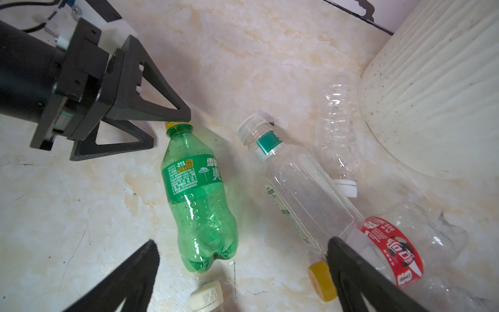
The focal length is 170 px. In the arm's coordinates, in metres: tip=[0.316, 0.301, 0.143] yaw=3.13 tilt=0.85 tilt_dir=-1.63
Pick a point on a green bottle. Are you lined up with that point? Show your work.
Green bottle: pixel (197, 194)
Going straight down, the gripper lands at: (236, 236)
Offset right in the picture: about -0.038 m
Offset up in the picture: about 0.037 m
Picture right, in the arm's axes = (cos(yaw), sin(yaw)) = (cos(3.13), sin(3.13)) = (-1.000, 0.012)
Picture up, in the arm's axes = (-sin(yaw), cos(yaw)) = (-0.012, -1.000)
Move = offset right * picture right + offset up * picture up = -0.038 * (-1.000, 0.012) + 0.037 * (-0.012, -1.000) = (0.038, -0.037) m
Goal = tip + move = (0.316, 0.301) + (0.038, -0.037) = (0.354, 0.264) m
Length of the move = sqrt(0.038^2 + (-0.037)^2) = 0.053 m
Lined up (within 0.02 m)? 0.053 >= 0.02, so no
